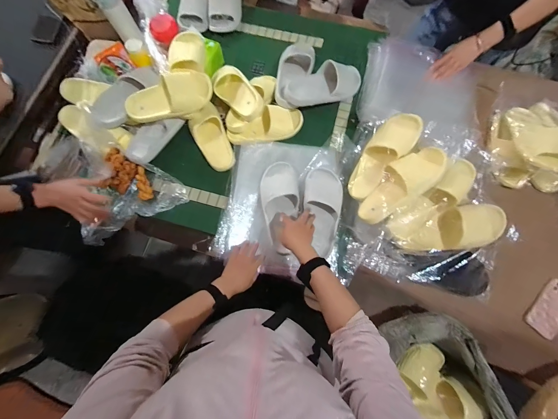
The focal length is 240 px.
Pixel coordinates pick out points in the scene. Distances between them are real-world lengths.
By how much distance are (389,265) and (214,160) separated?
0.604m

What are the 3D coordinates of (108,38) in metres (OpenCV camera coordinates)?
(-0.538, -0.539, 0.753)

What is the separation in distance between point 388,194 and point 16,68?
144.5cm

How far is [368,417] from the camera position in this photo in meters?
0.265

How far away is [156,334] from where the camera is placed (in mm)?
370

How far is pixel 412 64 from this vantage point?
30.17 inches

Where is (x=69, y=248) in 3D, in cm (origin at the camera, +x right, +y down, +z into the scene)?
(-105.9, 19.6, 120.6)

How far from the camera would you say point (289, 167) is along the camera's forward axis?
2.362 ft

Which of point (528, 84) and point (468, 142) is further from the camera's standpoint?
point (528, 84)

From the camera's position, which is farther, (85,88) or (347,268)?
(85,88)

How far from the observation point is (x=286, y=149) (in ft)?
2.419

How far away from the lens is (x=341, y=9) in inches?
42.96

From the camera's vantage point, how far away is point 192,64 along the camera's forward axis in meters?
0.719

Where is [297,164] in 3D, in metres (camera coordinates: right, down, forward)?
(0.056, -0.136, 0.720)

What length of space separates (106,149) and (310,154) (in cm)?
59.9

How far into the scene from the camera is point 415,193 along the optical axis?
22.31 inches

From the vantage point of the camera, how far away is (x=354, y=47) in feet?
2.702

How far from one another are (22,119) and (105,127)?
0.240 m

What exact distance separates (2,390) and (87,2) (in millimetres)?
1110

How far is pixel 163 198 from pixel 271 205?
318mm
